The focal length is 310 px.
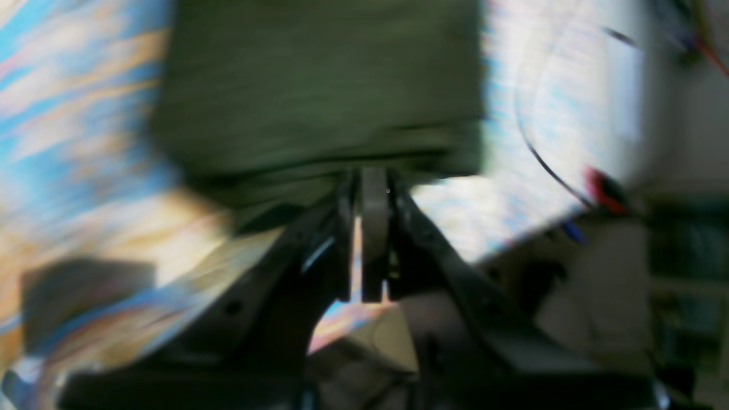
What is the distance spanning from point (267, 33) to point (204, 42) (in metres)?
0.034

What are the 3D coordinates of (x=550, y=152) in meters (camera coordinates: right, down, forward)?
(0.251, -0.078, 0.430)

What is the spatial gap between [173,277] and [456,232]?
0.225 metres

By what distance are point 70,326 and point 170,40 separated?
12.6 cm

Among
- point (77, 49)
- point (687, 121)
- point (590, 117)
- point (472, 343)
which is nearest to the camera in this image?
point (472, 343)

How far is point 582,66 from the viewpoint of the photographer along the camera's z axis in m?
0.503

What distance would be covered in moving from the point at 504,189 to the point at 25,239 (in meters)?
0.366

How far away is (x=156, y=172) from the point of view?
136 mm

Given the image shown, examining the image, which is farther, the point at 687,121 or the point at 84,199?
the point at 687,121

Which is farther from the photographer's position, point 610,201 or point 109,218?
point 610,201

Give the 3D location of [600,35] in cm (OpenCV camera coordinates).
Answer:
(41.6, -31.4, 55.5)

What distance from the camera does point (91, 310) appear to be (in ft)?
0.402

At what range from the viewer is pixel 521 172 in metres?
0.376

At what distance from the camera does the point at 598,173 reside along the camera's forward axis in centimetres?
55.9

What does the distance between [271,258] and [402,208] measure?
0.135 ft

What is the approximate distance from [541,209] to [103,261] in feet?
1.469

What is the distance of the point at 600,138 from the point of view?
0.570 m

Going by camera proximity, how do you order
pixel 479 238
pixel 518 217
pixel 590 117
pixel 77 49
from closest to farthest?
1. pixel 77 49
2. pixel 479 238
3. pixel 518 217
4. pixel 590 117

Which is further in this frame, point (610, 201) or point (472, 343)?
point (610, 201)

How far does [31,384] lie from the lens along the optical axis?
11.1cm

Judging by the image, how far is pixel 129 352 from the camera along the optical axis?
131mm

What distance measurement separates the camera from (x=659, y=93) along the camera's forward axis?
88.1 cm

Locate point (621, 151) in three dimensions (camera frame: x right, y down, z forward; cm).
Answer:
(53.7, -12.2, 65.8)
